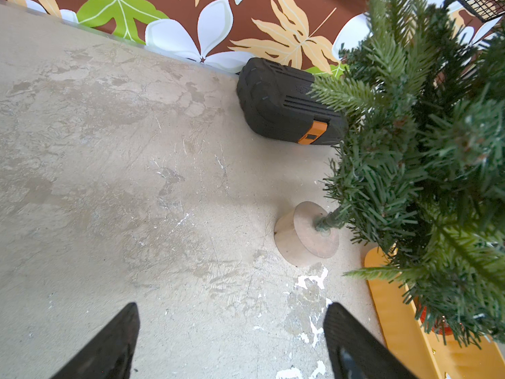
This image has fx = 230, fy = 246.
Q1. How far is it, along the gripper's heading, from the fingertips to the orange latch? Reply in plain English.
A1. Approximately 36.7 centimeters.

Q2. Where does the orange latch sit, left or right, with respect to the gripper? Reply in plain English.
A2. I'm going with right.

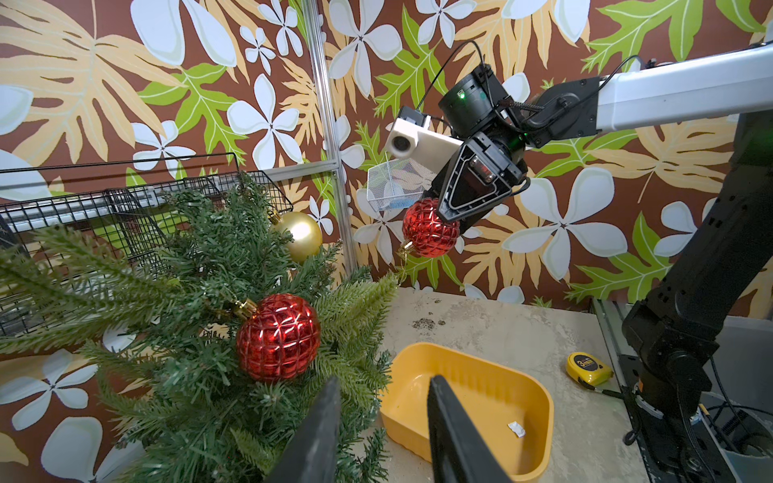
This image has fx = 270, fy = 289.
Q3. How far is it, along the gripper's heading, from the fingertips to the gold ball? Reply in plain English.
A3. Approximately 19.4 centimeters.

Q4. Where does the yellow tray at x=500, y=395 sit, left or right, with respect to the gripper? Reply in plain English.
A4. I'm going with right.

